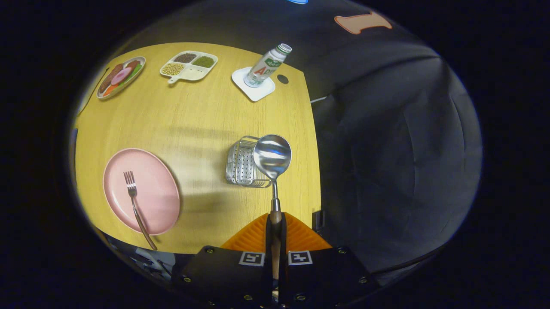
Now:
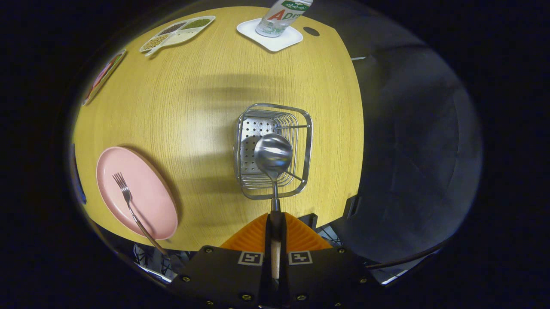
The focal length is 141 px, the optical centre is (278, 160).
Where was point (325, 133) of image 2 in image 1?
hidden
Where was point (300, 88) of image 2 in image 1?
[269, 130]
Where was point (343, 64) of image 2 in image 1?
[303, 107]
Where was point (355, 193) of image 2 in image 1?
[318, 208]
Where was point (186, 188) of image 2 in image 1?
[187, 192]
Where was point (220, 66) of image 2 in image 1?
[220, 110]
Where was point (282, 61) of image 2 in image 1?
[259, 109]
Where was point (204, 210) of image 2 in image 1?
[198, 211]
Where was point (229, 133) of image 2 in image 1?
[223, 156]
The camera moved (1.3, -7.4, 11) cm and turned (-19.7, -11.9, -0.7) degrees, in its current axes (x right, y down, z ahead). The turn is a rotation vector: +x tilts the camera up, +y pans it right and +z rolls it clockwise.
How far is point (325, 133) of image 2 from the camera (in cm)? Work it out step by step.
In image 1: hidden, so can't triangulate
Depth ~ 29.0 cm
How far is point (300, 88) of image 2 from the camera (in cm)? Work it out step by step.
In image 1: (269, 130)
Lens distortion: too large to triangulate
Depth ~ 24.8 cm
